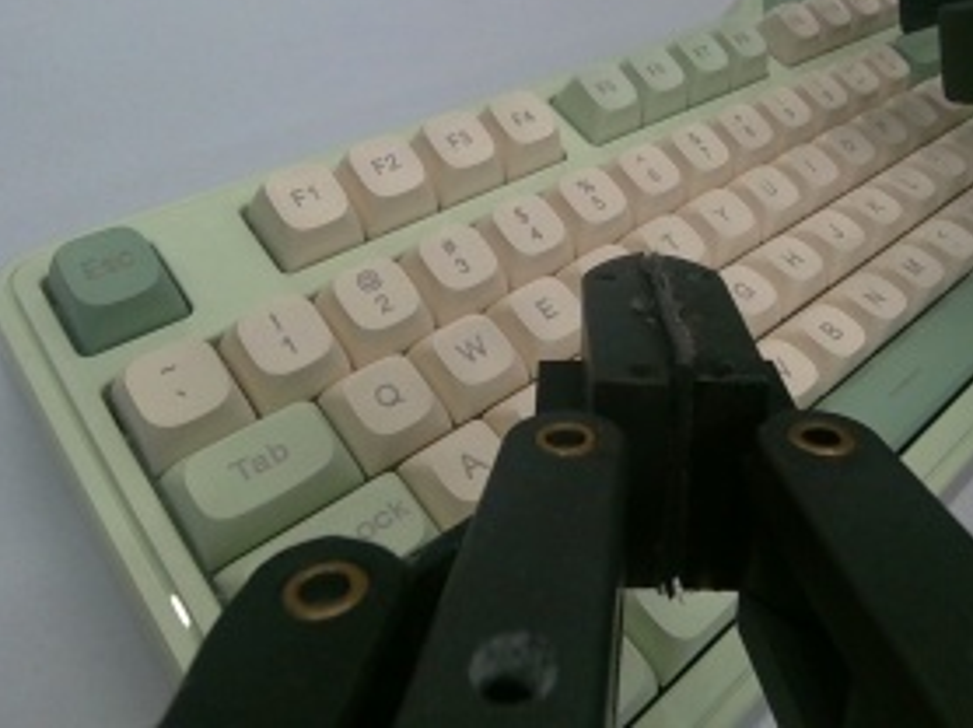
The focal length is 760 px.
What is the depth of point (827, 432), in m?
0.074
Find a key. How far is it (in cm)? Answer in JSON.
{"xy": [383, 411], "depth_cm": 13.3}
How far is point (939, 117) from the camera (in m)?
0.238
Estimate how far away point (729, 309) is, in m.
0.092
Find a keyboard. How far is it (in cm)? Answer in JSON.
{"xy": [281, 337], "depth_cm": 13.4}
